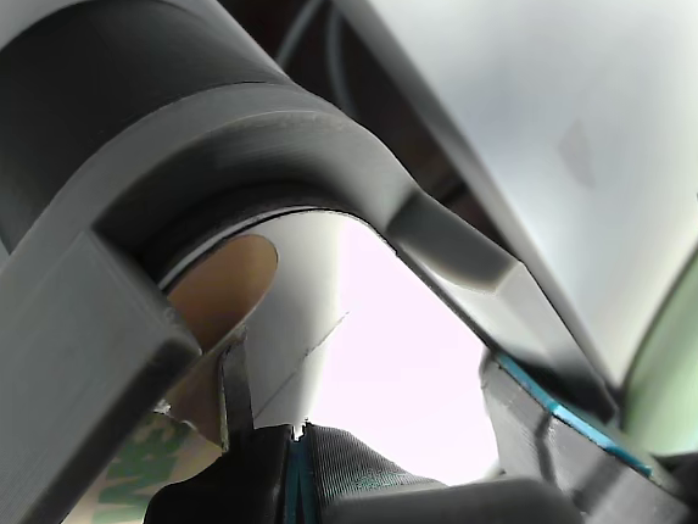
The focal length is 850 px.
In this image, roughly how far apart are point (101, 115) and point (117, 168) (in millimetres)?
16

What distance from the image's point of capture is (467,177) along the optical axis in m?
0.302

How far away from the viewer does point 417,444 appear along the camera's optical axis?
0.165 m

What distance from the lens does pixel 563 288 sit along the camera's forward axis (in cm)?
40.3

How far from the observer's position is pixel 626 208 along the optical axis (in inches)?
15.80

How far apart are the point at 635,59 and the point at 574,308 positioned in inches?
5.77

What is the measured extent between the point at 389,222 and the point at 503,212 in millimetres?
210

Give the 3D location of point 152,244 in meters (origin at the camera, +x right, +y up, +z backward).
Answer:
(-0.024, 0.002, -0.101)

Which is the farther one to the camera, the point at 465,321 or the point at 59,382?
the point at 465,321

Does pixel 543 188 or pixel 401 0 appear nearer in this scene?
pixel 401 0

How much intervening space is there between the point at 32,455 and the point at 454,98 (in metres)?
0.218

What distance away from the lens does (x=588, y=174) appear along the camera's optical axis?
14.12 inches

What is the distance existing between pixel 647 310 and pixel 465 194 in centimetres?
24.6

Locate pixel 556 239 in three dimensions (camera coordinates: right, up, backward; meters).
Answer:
(0.093, 0.011, -0.372)

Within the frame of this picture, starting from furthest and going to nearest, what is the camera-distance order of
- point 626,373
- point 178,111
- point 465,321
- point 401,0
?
point 626,373 → point 401,0 → point 465,321 → point 178,111

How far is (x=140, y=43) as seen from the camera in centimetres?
12.4

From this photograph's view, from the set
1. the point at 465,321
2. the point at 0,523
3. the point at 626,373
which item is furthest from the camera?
the point at 626,373

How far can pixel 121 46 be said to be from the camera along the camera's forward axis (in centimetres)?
12.3

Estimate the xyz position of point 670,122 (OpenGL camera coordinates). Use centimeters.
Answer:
(15.9, 7.1, -38.4)

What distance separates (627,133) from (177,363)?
1.052 ft

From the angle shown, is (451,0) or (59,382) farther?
(451,0)

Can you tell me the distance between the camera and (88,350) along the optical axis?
8.5 centimetres

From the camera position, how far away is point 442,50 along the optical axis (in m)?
0.258
